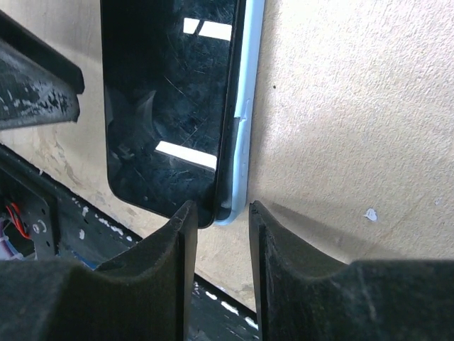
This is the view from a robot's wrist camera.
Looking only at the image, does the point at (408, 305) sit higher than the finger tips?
No.
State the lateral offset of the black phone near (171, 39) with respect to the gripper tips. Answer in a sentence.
The side offset from the fingertips to the black phone near (171, 39) works out to 0.022 m to the left.
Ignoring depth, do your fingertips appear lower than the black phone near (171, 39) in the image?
Yes.
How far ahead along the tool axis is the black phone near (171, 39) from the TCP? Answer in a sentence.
The along-axis distance from the fingertips to the black phone near (171, 39) works out to 0.048 m.
